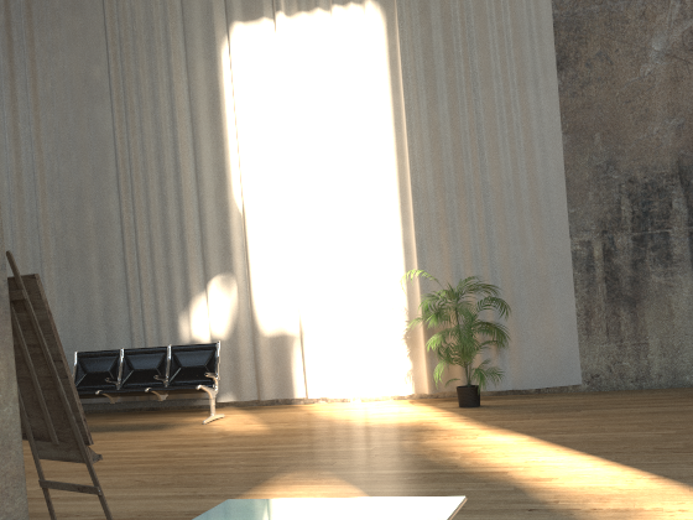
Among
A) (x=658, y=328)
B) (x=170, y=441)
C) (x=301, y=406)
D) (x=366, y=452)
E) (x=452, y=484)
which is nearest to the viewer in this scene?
(x=452, y=484)

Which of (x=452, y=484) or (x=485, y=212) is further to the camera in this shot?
(x=485, y=212)

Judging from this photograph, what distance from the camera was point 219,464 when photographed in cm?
853

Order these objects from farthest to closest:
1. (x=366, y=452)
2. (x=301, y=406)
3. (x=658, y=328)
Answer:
(x=301, y=406)
(x=658, y=328)
(x=366, y=452)

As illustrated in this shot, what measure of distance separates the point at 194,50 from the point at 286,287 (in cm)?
297

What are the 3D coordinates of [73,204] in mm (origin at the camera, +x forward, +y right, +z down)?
(13191, -3345, -676)

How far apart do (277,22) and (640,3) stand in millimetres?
3859

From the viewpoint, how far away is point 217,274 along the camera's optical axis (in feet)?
41.6

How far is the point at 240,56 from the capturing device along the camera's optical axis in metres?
12.6

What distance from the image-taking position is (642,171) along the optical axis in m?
11.6

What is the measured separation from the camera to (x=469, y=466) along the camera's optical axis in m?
7.69

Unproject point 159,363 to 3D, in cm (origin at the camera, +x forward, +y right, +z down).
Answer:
(1204, -210, 116)

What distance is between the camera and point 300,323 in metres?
12.4

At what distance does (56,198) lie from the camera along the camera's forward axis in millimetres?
13262

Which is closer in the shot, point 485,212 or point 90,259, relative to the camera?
point 485,212

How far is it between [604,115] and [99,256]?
604 centimetres

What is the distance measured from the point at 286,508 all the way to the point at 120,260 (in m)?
9.51

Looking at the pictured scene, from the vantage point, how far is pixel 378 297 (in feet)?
39.9

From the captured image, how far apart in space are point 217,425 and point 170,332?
2.07 meters

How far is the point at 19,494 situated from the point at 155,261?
784 centimetres

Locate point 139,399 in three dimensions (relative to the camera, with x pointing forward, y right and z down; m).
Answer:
(12.91, -2.50, 1.68)

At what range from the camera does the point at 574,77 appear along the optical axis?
11.8 m

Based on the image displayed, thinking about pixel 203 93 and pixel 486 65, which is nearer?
pixel 486 65
